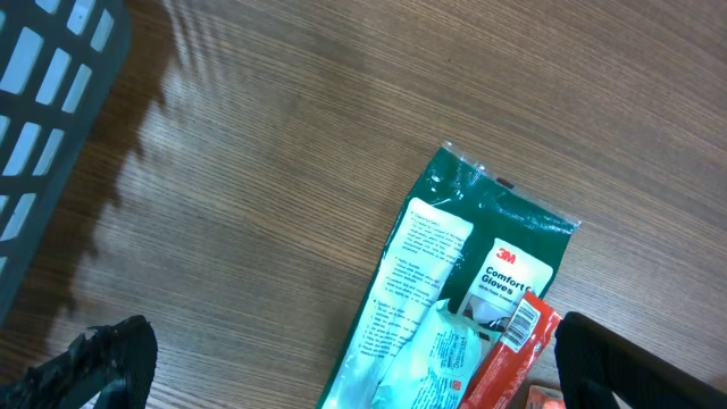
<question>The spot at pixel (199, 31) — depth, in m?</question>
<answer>0.253 m</answer>
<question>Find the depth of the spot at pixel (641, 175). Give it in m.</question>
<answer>0.313 m</answer>
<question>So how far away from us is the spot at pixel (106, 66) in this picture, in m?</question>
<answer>0.227 m</answer>
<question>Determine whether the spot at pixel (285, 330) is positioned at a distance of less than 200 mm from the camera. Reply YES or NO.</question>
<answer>NO</answer>
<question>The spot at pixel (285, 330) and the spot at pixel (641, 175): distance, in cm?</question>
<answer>32.0 cm</answer>
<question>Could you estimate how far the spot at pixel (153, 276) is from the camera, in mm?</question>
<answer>250 mm</answer>
